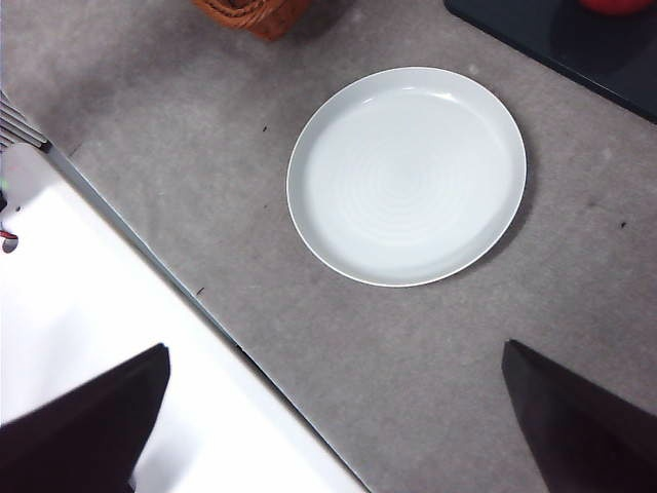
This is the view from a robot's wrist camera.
Any idea how wide the plate is, in mm? Digits only.
Answer: 186
Roughly how far is the plate seen at (x=408, y=175) from the tray seen at (x=575, y=46) in the actual scene, in mm? Digits only.
Answer: 163
